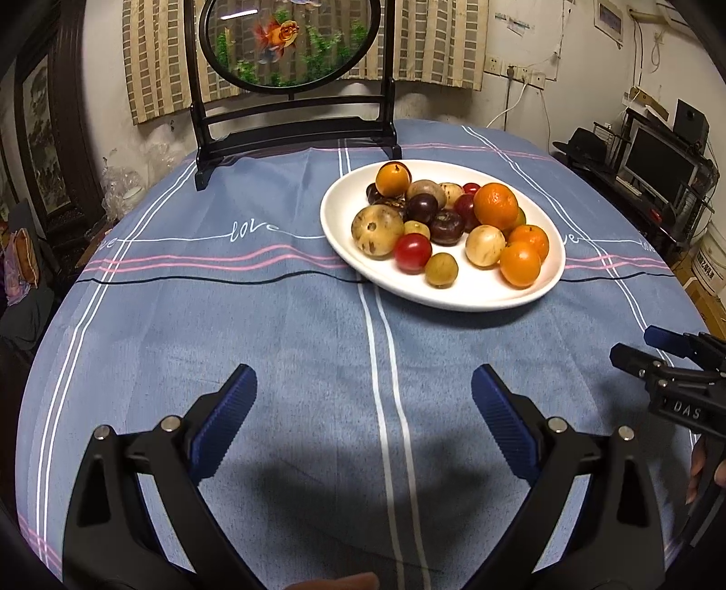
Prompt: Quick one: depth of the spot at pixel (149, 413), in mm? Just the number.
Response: 142

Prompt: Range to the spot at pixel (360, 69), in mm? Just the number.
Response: 803

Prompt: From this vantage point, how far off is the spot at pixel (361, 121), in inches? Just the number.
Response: 17.3

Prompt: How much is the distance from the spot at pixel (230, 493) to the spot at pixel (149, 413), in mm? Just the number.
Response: 87

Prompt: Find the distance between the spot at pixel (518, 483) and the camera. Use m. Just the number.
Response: 0.119

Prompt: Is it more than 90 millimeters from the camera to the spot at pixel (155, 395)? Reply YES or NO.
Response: YES

